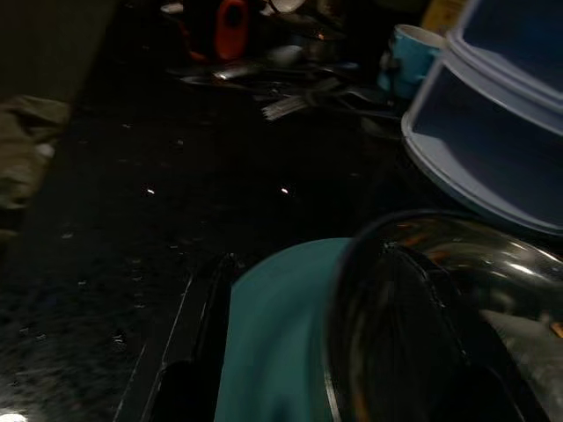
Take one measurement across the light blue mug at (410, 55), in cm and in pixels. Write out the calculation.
Actual size ≈ 10.1 cm
Opposite edges: (394, 93), (422, 29)
Size in pixels = √((422 − 394)² + (93 − 29)²) = 70 px
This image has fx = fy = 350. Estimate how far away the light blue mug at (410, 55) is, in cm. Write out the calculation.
Depth = focal length × actual size / size in pixels = 350 × 10.1 / 70 = 50.5 cm
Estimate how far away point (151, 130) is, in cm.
35.0
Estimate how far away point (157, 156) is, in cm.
32.5
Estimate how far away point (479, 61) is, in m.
0.331
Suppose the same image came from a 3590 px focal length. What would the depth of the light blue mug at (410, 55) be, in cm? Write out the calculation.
Depth = focal length × actual size / size in pixels = 3590 × 10.1 / 70 = 518.0 cm
